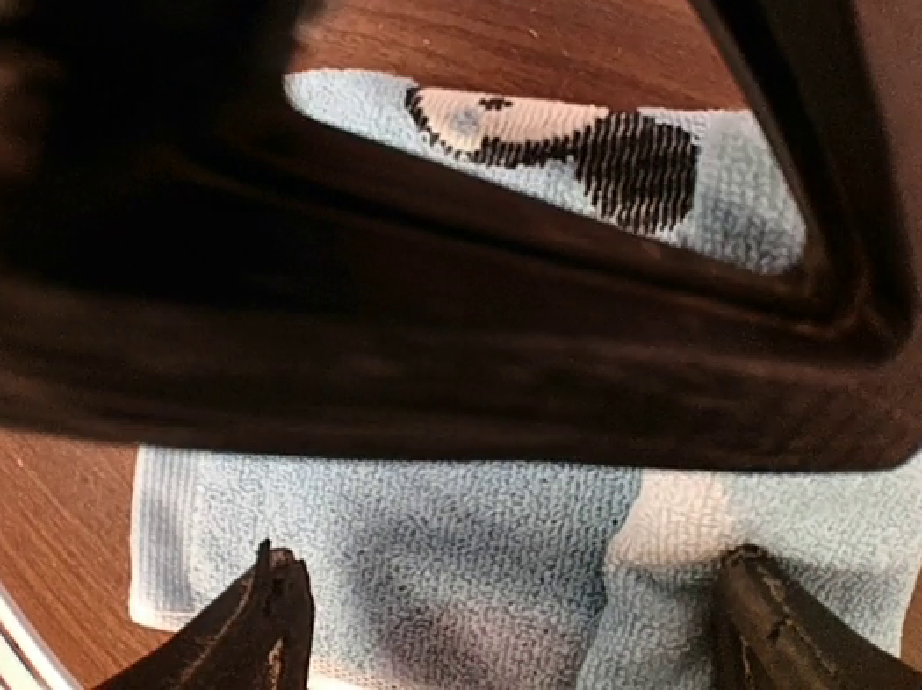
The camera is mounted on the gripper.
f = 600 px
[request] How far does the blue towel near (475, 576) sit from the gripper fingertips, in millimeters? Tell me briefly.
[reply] 14 millimeters.
